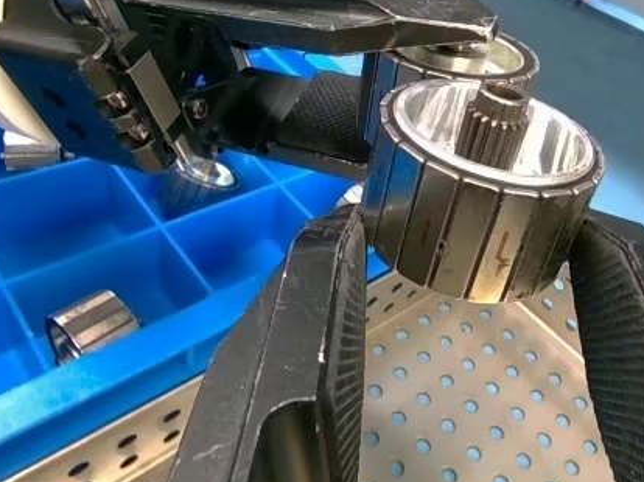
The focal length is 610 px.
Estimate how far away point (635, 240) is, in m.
0.081
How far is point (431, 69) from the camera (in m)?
0.102
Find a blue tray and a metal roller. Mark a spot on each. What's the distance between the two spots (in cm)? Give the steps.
Blue tray: at (5, 246), depth: about 24.8 cm
Metal roller: at (475, 230), depth: about 8.4 cm
Difference across the image: about 17.2 cm
Depth difference = 24.8 - 8.4 = 16.4 cm
Distance = sqrt(difference across the image^2 + depth difference^2) = sqrt(17.2^2 + 16.4^2) = 23.8 cm
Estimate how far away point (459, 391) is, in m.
0.261
